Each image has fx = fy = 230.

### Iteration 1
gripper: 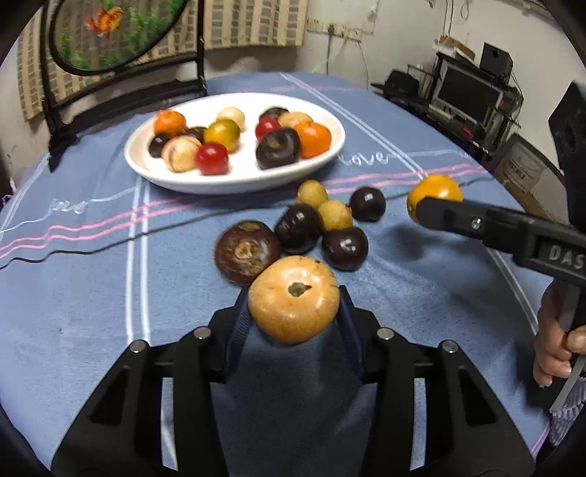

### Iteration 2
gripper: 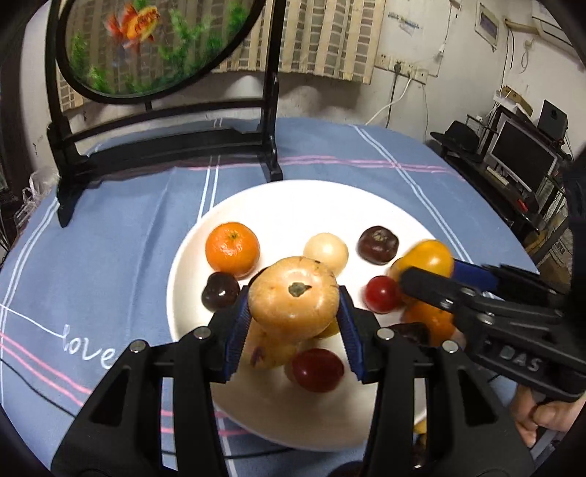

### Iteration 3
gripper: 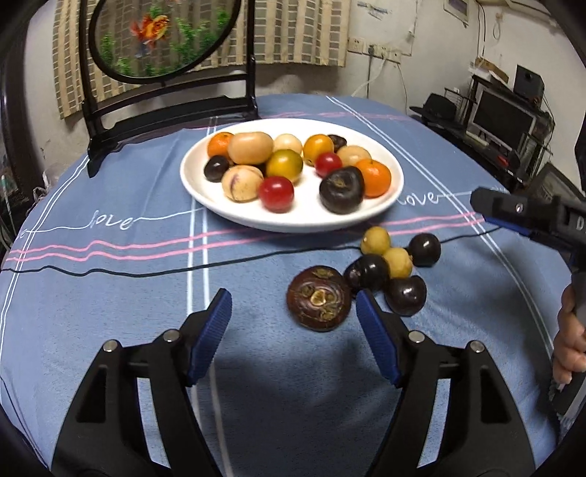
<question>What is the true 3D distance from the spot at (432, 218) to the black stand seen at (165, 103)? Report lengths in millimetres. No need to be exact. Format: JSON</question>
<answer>{"answer_mm": 1151}</answer>
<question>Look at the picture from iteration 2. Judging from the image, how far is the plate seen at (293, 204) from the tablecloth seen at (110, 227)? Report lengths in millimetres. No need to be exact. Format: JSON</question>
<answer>{"answer_mm": 230}</answer>
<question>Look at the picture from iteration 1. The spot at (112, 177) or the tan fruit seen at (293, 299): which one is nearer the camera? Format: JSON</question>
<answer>{"answer": "tan fruit seen at (293, 299)"}</answer>
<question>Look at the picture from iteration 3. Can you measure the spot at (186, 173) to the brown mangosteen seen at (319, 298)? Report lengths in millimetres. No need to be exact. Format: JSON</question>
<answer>{"answer_mm": 182}</answer>
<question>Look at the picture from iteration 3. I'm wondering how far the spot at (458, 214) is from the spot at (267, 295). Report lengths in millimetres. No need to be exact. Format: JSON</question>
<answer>{"answer_mm": 244}</answer>
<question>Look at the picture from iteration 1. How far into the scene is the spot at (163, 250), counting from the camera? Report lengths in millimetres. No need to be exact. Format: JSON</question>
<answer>{"answer_mm": 148}</answer>
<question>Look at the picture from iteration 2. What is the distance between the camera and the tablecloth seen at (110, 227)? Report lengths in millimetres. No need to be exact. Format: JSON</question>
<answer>{"answer_mm": 210}</answer>
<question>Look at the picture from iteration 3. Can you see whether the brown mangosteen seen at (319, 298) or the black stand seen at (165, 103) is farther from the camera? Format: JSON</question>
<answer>{"answer": "black stand"}</answer>
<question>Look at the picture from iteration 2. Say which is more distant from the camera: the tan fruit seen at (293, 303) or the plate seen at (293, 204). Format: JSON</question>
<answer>{"answer": "plate"}</answer>
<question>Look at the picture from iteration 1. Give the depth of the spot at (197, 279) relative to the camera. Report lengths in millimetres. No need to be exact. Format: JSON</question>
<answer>{"answer_mm": 138}</answer>
